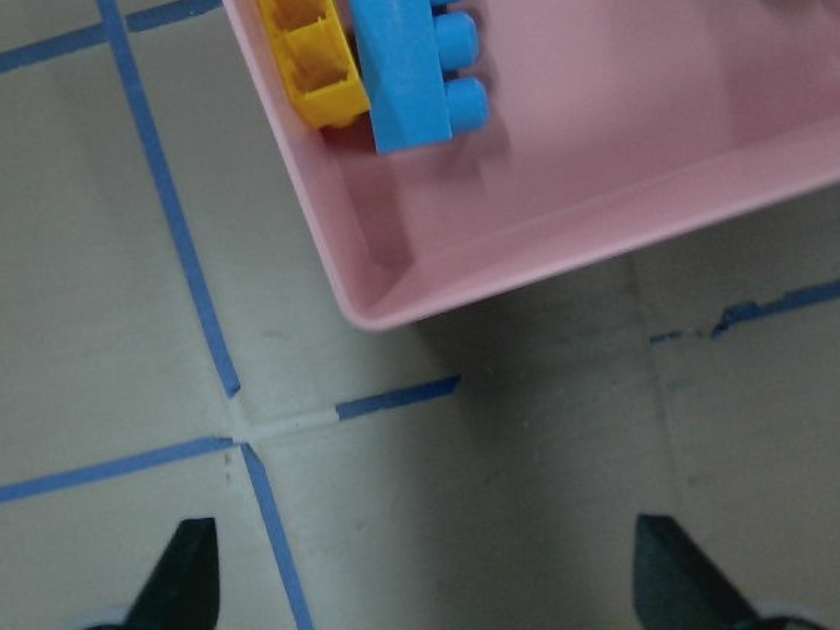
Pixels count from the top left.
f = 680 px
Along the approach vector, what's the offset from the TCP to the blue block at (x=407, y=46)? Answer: 18.2 centimeters more.
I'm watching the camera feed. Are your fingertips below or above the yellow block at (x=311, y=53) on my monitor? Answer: In the photo, the fingertips are below the yellow block at (x=311, y=53).
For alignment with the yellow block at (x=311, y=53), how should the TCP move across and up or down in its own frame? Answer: Move the gripper 4.3 centimeters to the left and 14.1 centimeters up.
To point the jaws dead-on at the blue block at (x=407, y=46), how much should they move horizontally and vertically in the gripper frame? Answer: To line the gripper up with the blue block at (x=407, y=46) in its own frame, it should move 0.1 centimeters to the right and 14.8 centimeters up.
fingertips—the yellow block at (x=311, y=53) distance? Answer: The gap is 21.9 centimeters.
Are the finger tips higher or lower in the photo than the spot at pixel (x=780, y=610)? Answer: In the photo, the finger tips appear higher than the spot at pixel (x=780, y=610).
